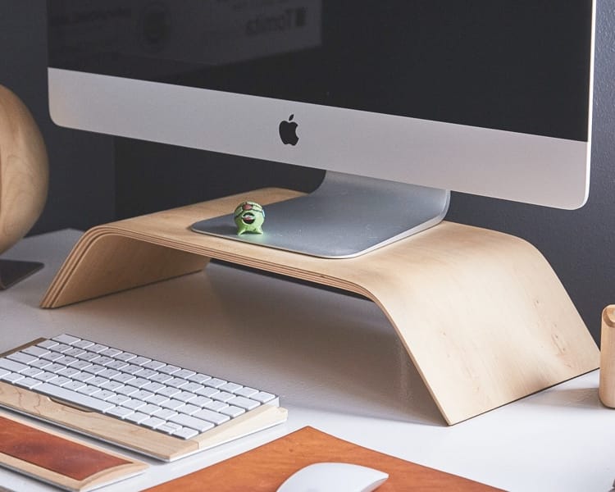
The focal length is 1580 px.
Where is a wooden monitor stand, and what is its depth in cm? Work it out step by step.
Position in the image: (418, 287)
Edge pixels: (82, 238), (594, 344)
Apparent span = sqrt((594 - 82)^2 + (344 - 238)^2) = 523 px
Actual span: about 54.6 cm
Depth = focal length * actual span / apparent span = 1580 * 54.6 / 523 = 164.9 cm
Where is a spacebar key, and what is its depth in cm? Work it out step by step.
Position in the image: (74, 397)
Edge pixels: (36, 386), (111, 407)
Apparent span = sqrt((111 - 36)^2 + (407 - 386)^2) = 78 px
Actual span: about 7.8 cm
Depth = focal length * actual span / apparent span = 1580 * 7.8 / 78 = 158.0 cm
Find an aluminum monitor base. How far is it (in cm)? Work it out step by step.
Position in the image: (342, 218)
Edge pixels: (194, 230), (448, 203)
Apparent span = sqrt((448 - 194)^2 + (230 - 203)^2) = 255 px
Actual span: about 28.4 cm
Depth = focal length * actual span / apparent span = 1580 * 28.4 / 255 = 176.0 cm
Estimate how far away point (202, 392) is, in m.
1.571
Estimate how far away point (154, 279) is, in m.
1.992
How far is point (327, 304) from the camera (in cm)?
193.2
